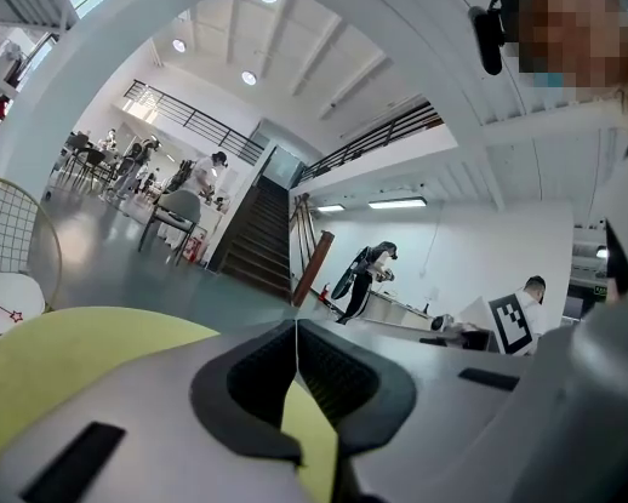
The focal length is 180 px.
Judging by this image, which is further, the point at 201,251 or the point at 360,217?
the point at 360,217

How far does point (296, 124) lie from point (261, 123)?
1351mm

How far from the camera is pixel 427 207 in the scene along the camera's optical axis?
2.937 metres

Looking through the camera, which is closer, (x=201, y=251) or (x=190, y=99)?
(x=201, y=251)

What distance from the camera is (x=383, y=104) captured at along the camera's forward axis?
15.242 ft

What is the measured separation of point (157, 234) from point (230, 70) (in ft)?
21.601

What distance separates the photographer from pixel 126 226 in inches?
65.03

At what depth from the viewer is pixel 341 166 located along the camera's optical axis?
11.576ft

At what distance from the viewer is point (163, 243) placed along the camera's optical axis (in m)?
1.997

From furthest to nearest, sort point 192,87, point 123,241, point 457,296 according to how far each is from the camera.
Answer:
point 192,87
point 457,296
point 123,241

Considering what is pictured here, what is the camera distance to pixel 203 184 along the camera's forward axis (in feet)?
7.402

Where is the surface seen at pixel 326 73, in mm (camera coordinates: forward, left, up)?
(4228, -554, 5536)

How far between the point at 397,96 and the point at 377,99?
2.109ft

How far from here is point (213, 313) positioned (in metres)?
1.353

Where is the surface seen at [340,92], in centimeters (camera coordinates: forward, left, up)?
(465.7, -97.2, 506.6)

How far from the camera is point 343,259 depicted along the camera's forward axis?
4255mm

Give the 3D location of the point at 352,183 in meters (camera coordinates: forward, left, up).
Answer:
(3.238, -0.725, 1.246)

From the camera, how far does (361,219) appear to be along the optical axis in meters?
4.261

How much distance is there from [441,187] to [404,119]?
1.321 meters

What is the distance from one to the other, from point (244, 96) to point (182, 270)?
6.761m

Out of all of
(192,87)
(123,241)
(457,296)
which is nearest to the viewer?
(123,241)

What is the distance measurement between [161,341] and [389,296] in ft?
9.591

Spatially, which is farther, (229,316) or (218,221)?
(218,221)
